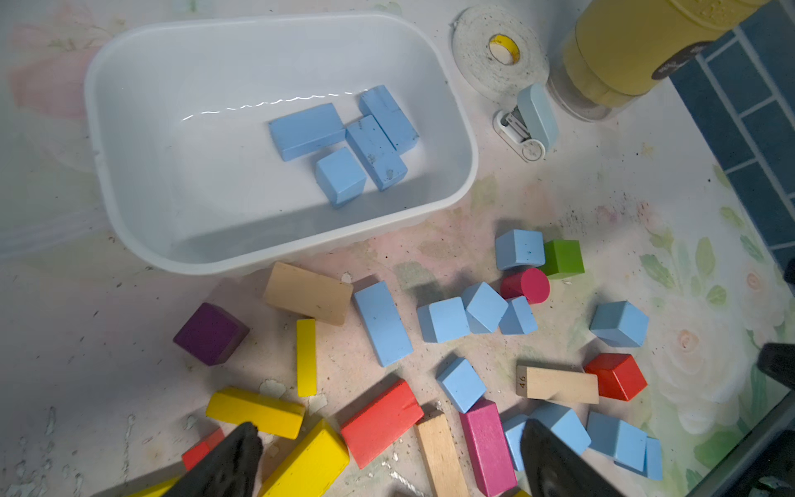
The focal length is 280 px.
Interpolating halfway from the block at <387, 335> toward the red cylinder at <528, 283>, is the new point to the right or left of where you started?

right

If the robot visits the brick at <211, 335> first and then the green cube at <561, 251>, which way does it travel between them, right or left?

right

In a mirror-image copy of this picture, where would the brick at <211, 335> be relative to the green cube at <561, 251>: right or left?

right

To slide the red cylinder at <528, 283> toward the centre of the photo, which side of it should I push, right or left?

right

